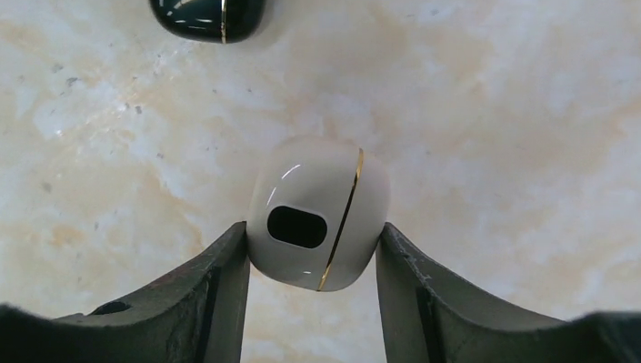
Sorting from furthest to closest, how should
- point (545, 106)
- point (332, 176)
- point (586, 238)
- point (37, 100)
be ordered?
point (586, 238)
point (545, 106)
point (37, 100)
point (332, 176)

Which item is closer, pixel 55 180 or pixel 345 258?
pixel 345 258

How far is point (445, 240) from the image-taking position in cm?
21.9

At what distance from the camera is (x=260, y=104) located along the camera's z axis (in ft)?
0.59

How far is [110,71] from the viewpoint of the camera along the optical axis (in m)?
0.17

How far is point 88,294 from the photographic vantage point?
0.652ft

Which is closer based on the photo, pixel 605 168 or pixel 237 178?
pixel 237 178

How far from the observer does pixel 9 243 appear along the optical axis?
185mm

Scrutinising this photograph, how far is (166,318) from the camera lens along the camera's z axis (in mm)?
65

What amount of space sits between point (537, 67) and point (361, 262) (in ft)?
0.47

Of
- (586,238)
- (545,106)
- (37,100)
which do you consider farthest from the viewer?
(586,238)

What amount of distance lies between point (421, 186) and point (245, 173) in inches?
3.56

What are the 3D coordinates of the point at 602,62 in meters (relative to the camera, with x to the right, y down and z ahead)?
(0.146, -0.061, 0.198)

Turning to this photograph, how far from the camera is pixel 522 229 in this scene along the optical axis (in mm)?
224

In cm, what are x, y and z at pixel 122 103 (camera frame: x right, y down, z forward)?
(-8.7, -3.4, 17.2)

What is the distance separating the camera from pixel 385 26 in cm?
17.7

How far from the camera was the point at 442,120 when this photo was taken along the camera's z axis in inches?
7.69

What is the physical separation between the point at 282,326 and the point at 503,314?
174 millimetres

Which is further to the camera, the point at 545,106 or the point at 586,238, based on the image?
the point at 586,238

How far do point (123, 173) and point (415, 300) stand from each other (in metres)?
0.15

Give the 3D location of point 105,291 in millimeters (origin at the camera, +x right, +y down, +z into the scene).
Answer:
(-108, 56, 200)

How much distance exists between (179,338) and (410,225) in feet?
0.54

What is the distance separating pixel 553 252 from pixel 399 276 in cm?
18.2
